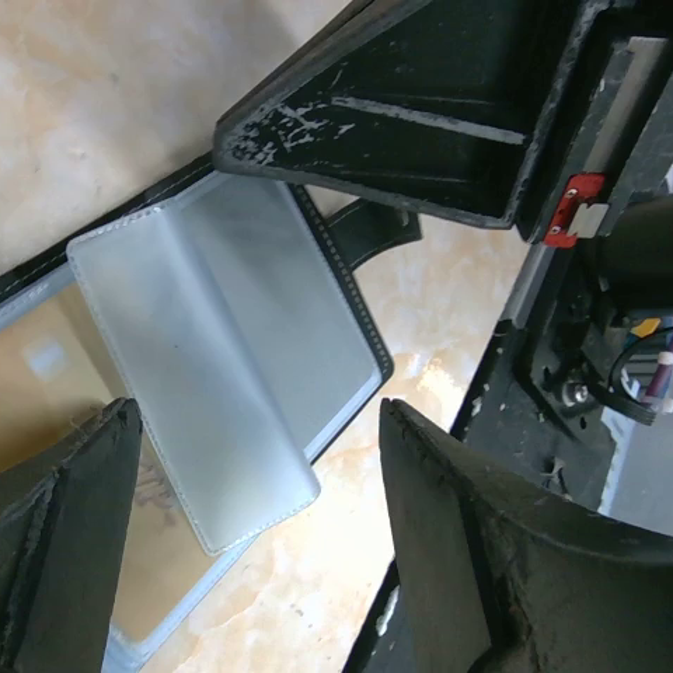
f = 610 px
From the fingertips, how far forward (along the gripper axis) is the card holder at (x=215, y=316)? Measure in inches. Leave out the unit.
1.0
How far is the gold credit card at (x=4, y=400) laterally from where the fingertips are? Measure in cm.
left: 5.9
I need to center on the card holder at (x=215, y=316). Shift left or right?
left
